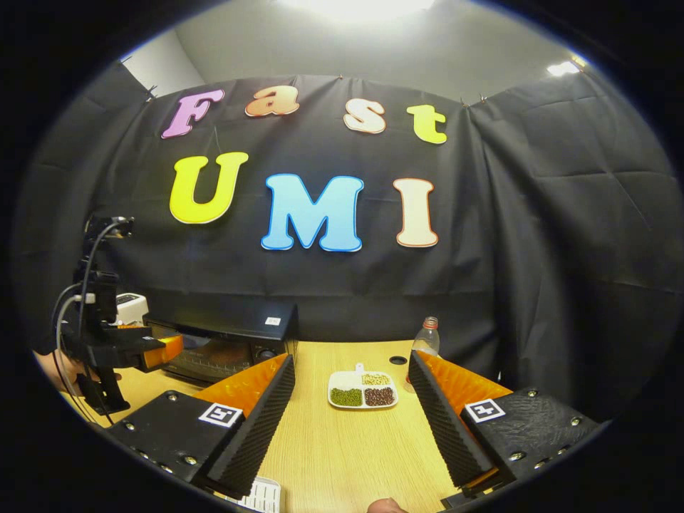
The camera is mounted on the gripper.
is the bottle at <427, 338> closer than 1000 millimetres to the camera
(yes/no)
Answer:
yes
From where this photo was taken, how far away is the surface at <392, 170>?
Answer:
745 millimetres
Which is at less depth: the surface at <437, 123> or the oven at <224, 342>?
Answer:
the oven at <224, 342>
